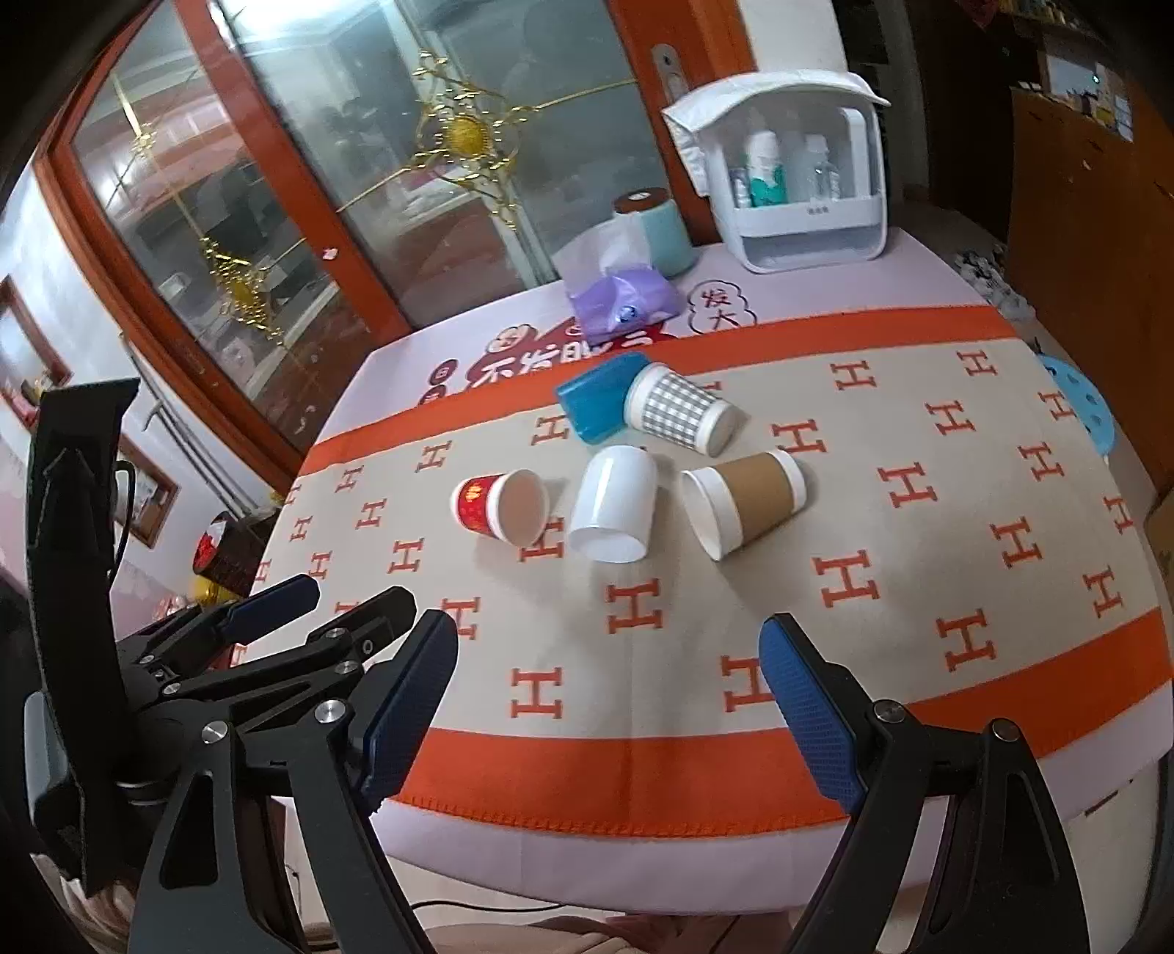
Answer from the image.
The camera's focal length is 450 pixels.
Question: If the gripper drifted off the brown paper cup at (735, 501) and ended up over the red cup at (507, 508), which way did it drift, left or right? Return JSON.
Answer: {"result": "left"}

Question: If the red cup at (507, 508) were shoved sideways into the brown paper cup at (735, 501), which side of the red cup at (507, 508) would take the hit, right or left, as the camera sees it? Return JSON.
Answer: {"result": "right"}

